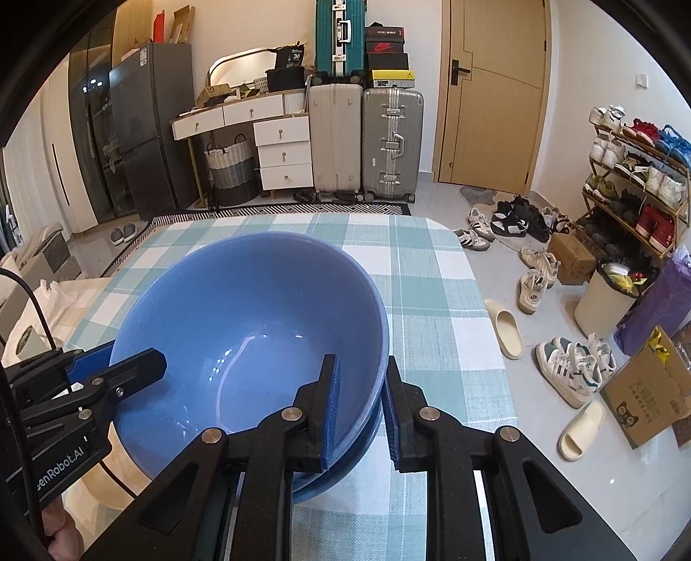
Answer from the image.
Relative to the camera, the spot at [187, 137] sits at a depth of 46.7 inches.
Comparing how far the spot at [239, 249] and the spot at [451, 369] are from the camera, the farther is the spot at [451, 369].
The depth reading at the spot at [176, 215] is 59.1 inches.
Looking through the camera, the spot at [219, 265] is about 6.7 inches away.
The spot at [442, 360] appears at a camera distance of 10.0 inches.
